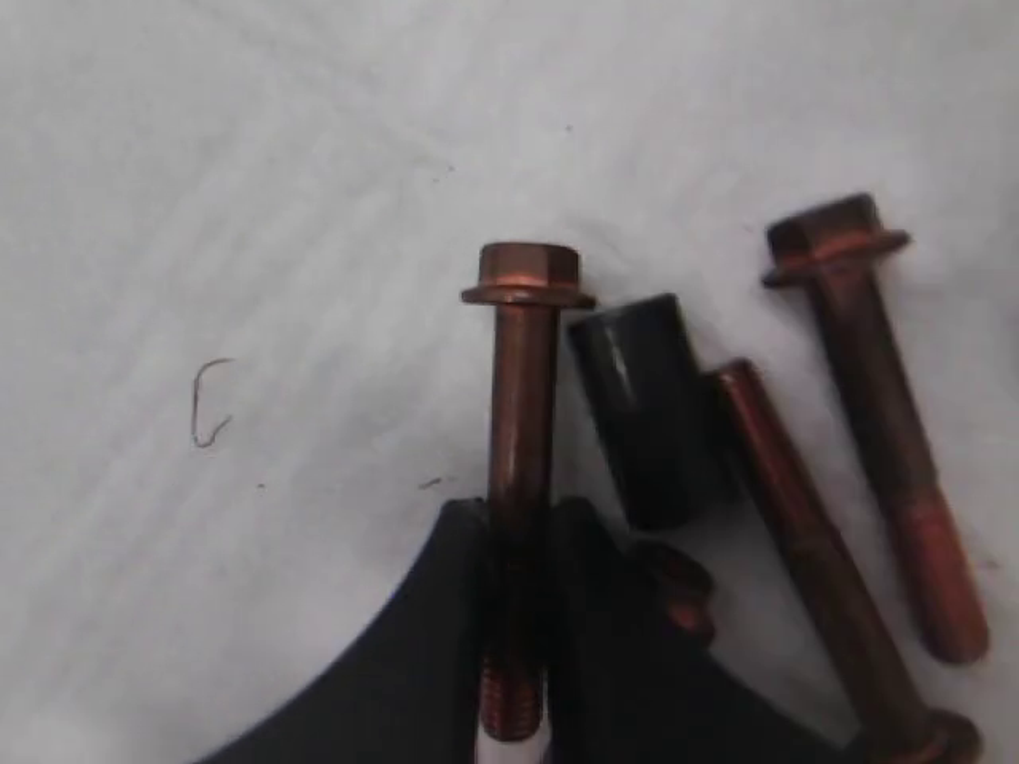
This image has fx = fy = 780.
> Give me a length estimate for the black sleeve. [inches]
1.3
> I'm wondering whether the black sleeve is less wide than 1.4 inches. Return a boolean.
true
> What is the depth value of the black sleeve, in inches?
4.6
